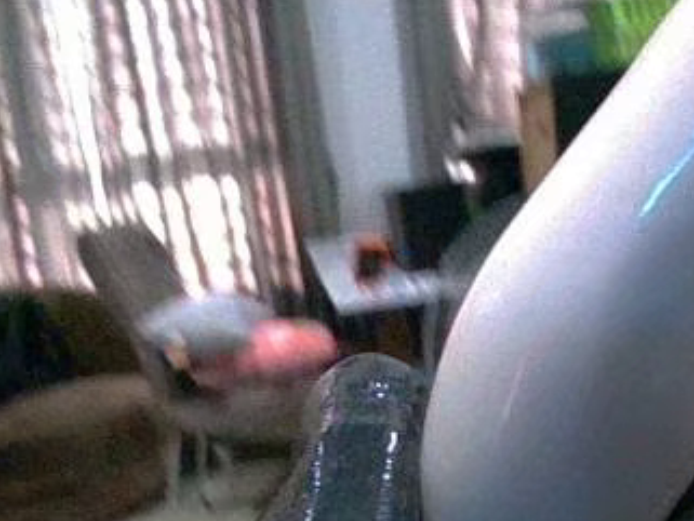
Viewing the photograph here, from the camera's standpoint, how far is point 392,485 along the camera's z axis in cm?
7.0

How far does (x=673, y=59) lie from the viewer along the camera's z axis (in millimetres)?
63

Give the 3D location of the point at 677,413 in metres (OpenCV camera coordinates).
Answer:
(0.024, 0.011, 0.060)

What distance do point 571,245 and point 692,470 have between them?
0.063 ft

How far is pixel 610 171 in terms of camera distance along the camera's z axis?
0.063 m

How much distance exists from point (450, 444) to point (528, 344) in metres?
0.011

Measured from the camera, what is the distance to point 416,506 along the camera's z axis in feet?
0.226

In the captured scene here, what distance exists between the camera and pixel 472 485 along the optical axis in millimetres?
65

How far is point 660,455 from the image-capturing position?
61 millimetres

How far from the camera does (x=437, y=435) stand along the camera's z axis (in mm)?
69

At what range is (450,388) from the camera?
0.068 m

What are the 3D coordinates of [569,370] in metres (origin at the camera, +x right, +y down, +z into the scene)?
(0.016, 0.008, 0.061)

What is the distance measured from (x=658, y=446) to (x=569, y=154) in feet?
0.078

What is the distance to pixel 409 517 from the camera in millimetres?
67

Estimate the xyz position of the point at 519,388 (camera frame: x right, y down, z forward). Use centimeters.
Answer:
(1.3, 0.9, 6.3)
